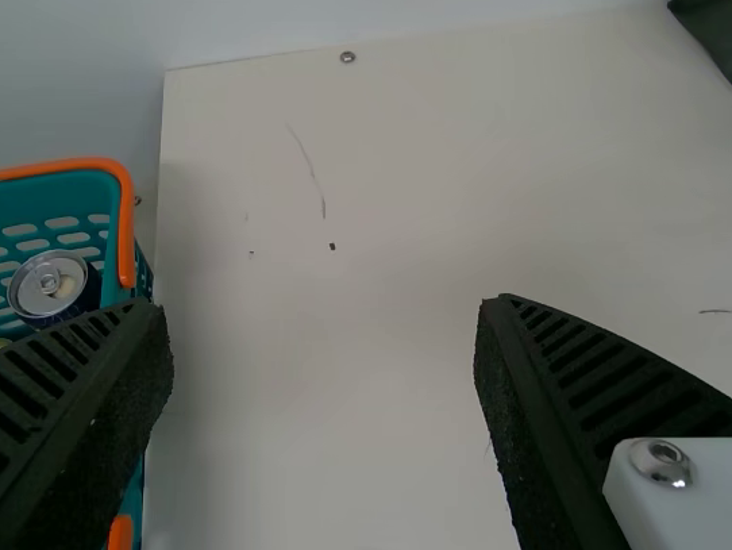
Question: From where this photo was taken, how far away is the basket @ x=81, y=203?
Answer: Its depth is about 39.1 cm.

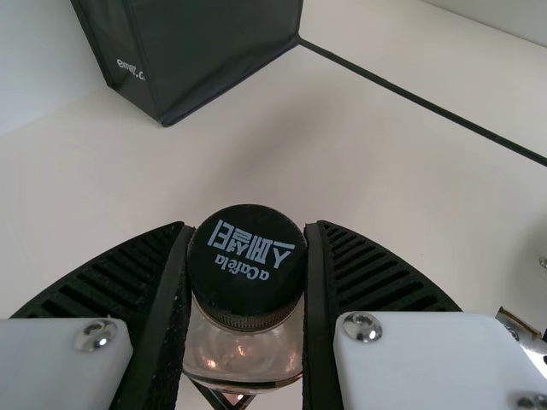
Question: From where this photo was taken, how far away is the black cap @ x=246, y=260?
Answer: Its depth is about 10.5 cm.

